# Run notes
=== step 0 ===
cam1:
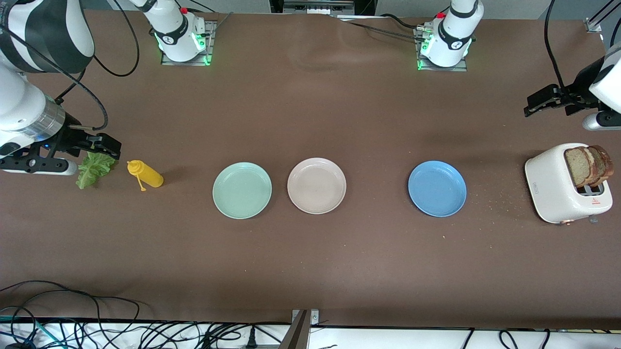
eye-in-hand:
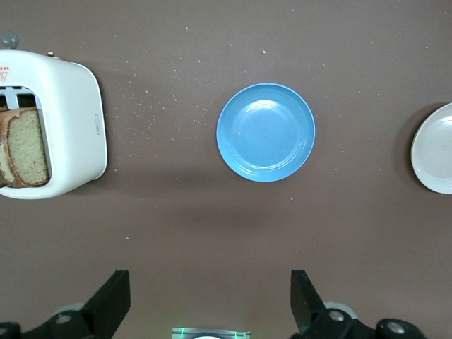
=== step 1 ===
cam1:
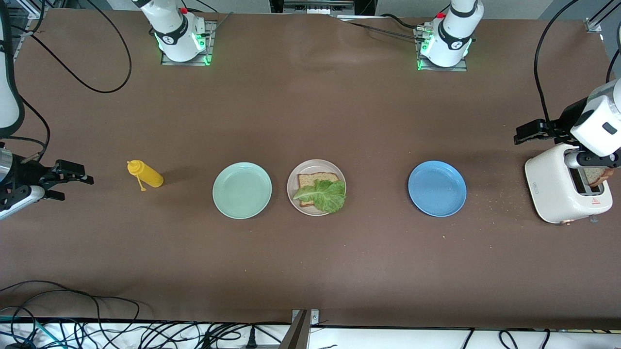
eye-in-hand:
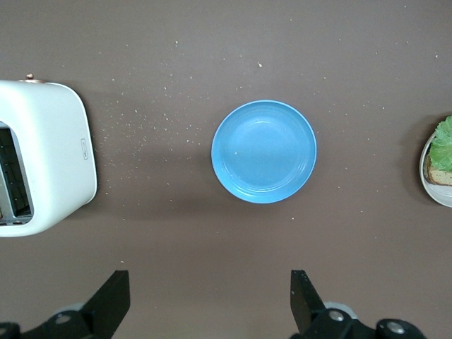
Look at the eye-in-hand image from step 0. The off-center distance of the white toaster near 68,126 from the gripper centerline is 0.239 metres left.
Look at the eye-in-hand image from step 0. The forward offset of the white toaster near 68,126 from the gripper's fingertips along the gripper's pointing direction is 0.267 metres.
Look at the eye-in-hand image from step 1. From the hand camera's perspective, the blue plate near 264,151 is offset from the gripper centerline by 0.070 metres up.
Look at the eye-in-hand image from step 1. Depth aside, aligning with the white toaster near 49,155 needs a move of 0.247 metres left and 0.066 metres up.
